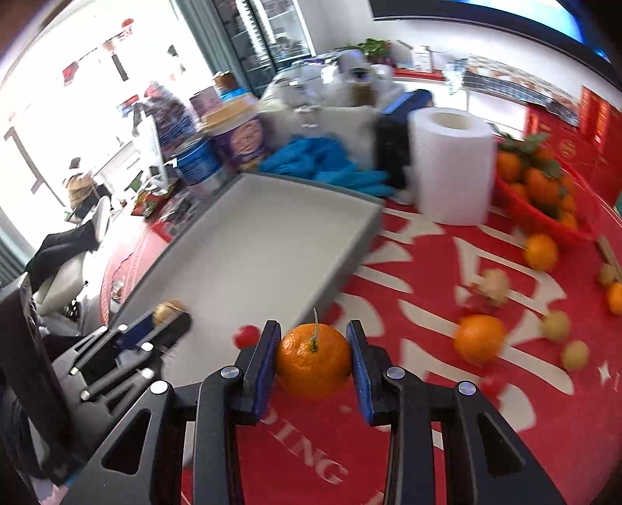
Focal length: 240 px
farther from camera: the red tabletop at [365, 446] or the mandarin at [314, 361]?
the red tabletop
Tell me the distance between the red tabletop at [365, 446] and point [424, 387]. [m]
approx. 0.102m
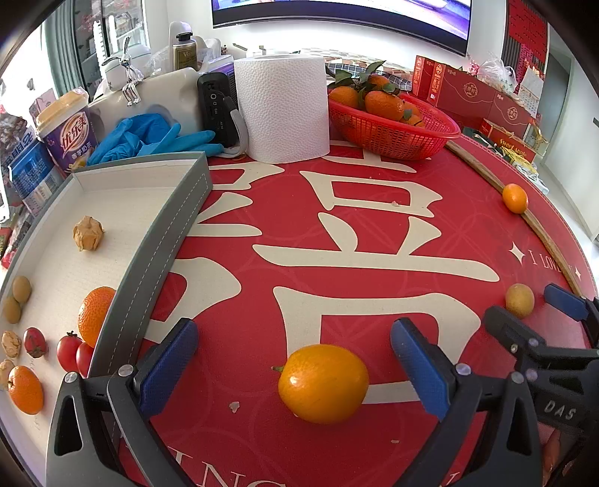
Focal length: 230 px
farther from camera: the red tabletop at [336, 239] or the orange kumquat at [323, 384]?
the red tabletop
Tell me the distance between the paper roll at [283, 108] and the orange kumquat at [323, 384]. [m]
approx. 0.186m
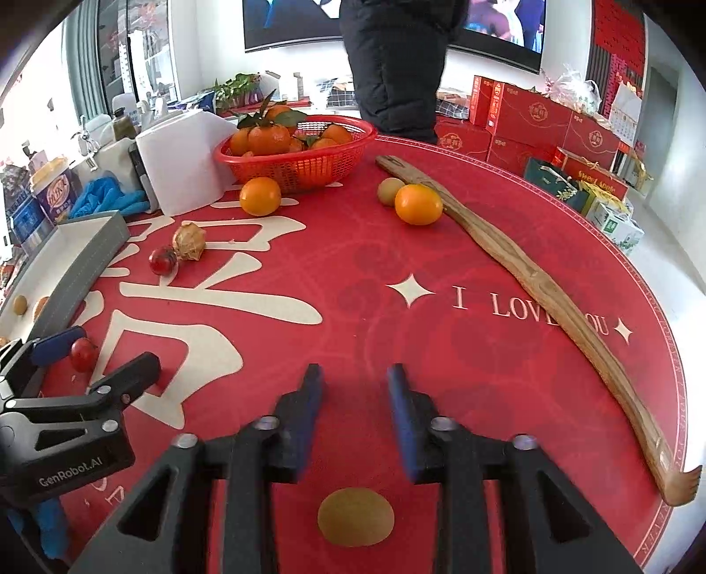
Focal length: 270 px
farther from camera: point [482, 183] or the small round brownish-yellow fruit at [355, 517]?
point [482, 183]
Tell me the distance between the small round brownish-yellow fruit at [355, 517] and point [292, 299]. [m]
approx. 0.122m
